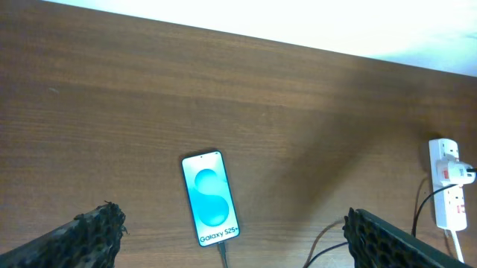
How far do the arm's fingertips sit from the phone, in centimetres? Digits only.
35.3
